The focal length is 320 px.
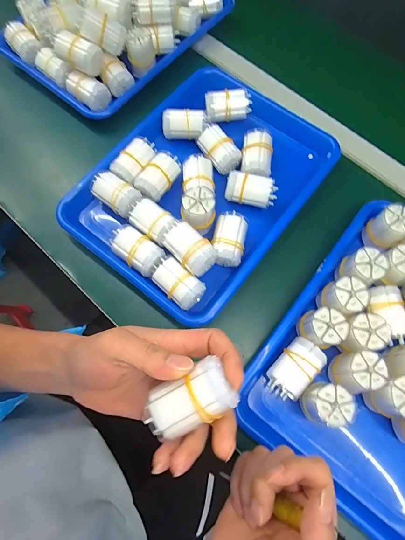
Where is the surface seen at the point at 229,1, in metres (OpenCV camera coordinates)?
(0.045, -0.456, 0.536)

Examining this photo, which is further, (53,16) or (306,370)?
(53,16)

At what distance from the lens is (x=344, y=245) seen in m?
0.39

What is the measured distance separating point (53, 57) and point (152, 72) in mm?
144

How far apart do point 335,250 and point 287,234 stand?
0.224 ft

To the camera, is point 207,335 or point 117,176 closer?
point 207,335

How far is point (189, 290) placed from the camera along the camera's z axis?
356 mm

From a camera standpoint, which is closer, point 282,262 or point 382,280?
point 382,280

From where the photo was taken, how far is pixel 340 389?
0.30 metres

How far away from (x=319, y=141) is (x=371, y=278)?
0.22m

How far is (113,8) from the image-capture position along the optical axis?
1.476ft

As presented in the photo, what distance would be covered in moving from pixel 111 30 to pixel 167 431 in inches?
19.64

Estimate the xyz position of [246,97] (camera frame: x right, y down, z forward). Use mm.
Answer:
(62, -243, 445)

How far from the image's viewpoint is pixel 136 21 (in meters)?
0.48

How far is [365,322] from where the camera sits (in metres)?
0.33

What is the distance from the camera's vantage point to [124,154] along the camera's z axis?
1.363 feet

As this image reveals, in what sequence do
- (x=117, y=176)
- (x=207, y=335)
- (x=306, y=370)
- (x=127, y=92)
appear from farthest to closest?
(x=127, y=92) > (x=117, y=176) > (x=306, y=370) > (x=207, y=335)

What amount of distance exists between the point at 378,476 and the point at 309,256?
256mm

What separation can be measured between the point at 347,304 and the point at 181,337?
0.19 metres

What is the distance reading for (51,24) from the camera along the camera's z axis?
43.2 cm

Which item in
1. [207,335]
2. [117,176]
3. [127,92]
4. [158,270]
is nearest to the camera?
[207,335]

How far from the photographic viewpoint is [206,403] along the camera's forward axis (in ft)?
0.69

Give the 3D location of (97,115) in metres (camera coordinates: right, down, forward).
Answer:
(-0.153, -0.224, 0.459)
